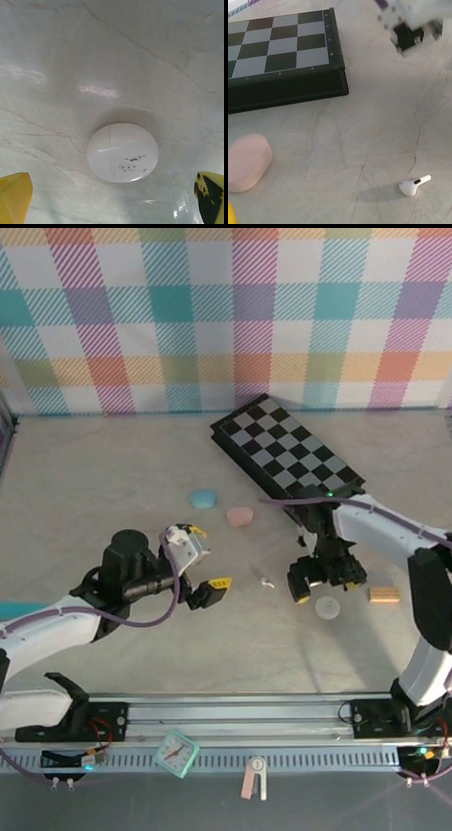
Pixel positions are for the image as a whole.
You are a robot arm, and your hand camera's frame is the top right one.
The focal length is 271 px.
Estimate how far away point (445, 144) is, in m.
0.289
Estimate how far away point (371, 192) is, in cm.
25.4
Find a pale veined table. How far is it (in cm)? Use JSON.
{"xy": [361, 115], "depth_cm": 32.7}
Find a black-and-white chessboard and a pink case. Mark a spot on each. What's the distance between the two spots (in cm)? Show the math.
Black-and-white chessboard: pixel (243, 53), depth ≈ 36.5 cm
Pink case: pixel (242, 162), depth ≈ 25.9 cm
Difference across the image ≈ 13.9 cm
Depth difference = 36.5 - 25.9 = 10.6 cm
Straight-line distance = sqrt(difference across the image^2 + depth difference^2) = sqrt(13.9^2 + 10.6^2) = 17.5 cm
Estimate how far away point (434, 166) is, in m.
0.271
